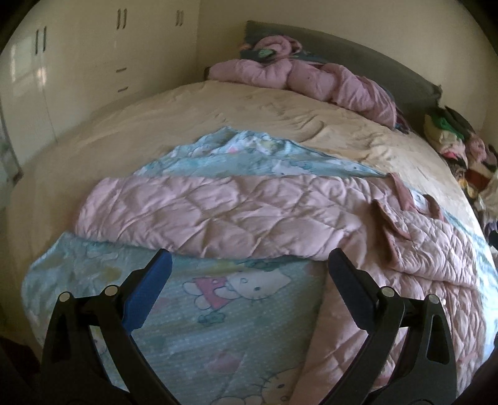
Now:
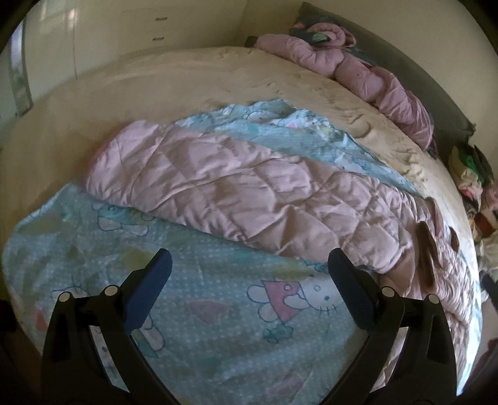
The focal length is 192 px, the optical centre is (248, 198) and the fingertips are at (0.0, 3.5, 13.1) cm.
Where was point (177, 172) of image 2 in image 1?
[129, 211]
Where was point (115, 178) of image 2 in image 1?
[93, 222]
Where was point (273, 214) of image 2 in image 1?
[193, 227]
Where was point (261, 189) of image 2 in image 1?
[189, 211]
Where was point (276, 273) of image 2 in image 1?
[208, 272]
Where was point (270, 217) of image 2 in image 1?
[191, 230]
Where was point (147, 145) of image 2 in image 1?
[111, 196]
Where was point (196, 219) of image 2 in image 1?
[142, 240]
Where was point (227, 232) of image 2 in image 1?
[163, 246]
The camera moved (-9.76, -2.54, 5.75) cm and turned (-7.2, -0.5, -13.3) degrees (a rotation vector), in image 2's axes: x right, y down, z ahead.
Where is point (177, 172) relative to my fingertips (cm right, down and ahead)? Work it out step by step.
Same point in image 1: (129, 211)
Lens distortion: too large to triangulate
Estimated depth ≈ 18.9 cm
Right of the camera ≈ -7.5 cm
Down from the camera ≈ -2.7 cm
From the fingertips = (right, down, depth) - fingertips = (-7.5, -2.7, 18.9) - (0.0, 3.5, 13.1) = (-7.5, -6.2, 5.8) cm
Between the fingers? no
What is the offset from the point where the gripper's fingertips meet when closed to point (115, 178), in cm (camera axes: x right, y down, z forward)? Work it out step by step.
Same point in image 1: (93, 222)
Lens distortion: too large to triangulate
Estimated depth ≈ 16.8 cm
Right of the camera ≈ -14.1 cm
Down from the camera ≈ -2.2 cm
From the fingertips = (right, down, depth) - fingertips = (-14.1, -2.2, 16.8) - (0.0, 3.5, 13.1) = (-14.1, -5.7, 3.7) cm
Between the fingers? no
